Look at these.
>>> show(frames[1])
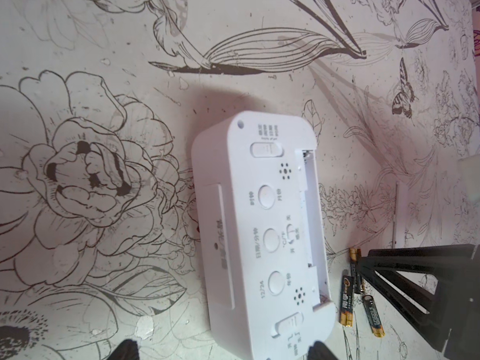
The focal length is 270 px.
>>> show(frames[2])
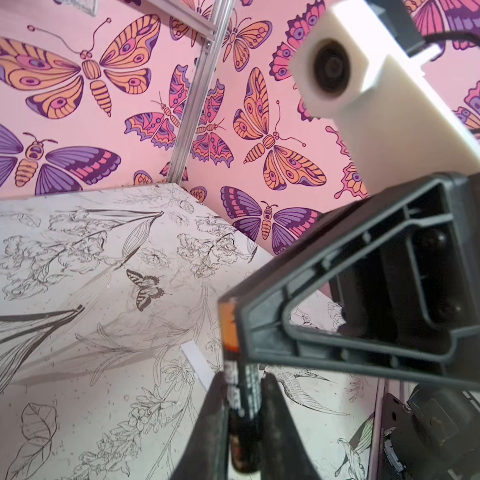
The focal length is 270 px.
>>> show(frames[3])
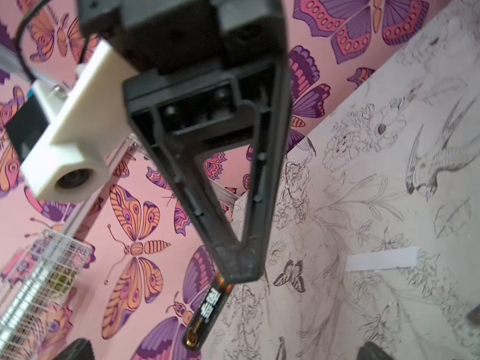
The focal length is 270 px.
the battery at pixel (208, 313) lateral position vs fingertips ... Left by 7 millimeters.
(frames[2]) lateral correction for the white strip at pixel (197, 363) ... Left by 70 millimeters.
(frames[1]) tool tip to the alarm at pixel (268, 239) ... 68 millimeters.
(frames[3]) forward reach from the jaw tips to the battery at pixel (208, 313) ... 19 millimeters.
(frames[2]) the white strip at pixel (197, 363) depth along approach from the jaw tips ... 208 millimeters.
